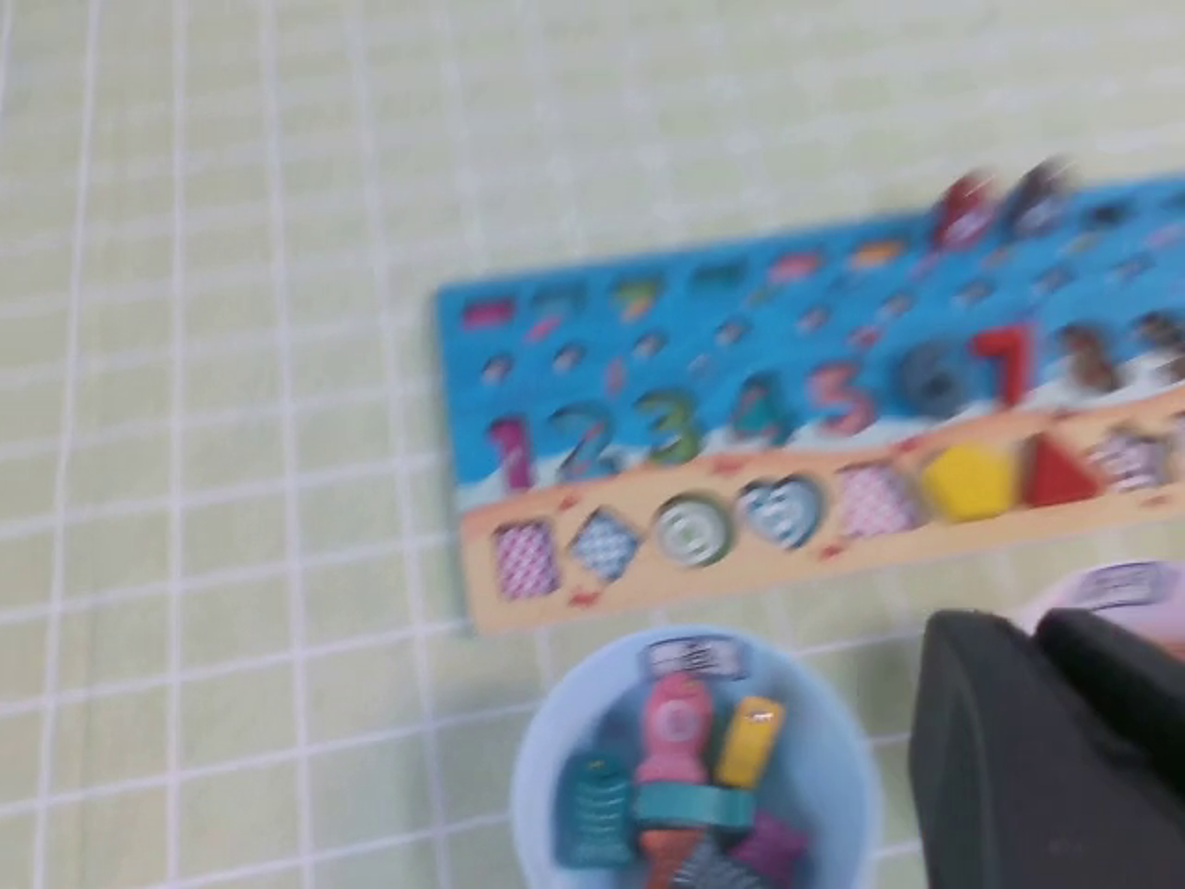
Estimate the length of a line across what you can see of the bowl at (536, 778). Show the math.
Actual size ≈ 11.7 cm
Opposite edges: (517, 757), (871, 757)
Size in the image = 871 − 517 = 354 px
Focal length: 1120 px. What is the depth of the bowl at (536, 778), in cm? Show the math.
Distance from the camera = focal length × actual size ÷ size in the image = 1120 × 11.7 ÷ 354 = 37.0 cm
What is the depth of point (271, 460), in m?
0.494
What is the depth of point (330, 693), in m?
0.438
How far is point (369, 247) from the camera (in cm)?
55.6
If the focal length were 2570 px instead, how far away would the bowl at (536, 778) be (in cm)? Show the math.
Distance from the camera = focal length × actual size ÷ size in the image = 2570 × 11.7 ÷ 354 = 84.9 cm
